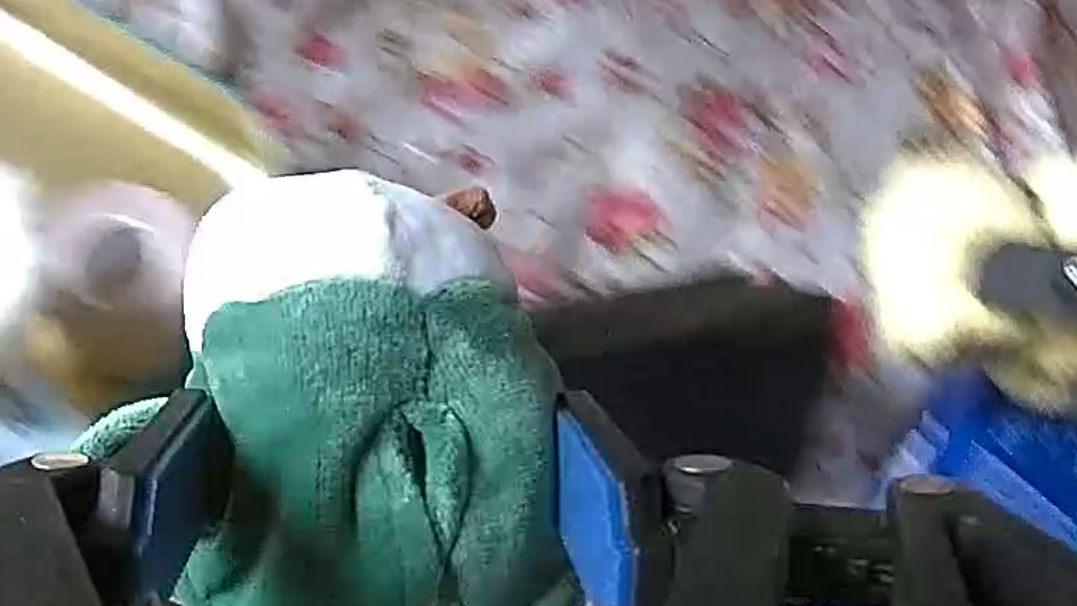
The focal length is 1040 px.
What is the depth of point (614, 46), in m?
0.37
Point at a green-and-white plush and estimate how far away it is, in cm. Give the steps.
Pixel: (376, 374)
Endpoints: (228, 433), (555, 399)
Size in pixels = √((555 - 228)² + (433 - 399)²) = 329 px
Physical size ≈ 4.4 cm
Depth = focal length · physical size / size in pixels = 1040 · 4.4 / 329 = 13.9 cm
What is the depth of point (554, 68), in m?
0.36
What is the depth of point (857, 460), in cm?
30.9
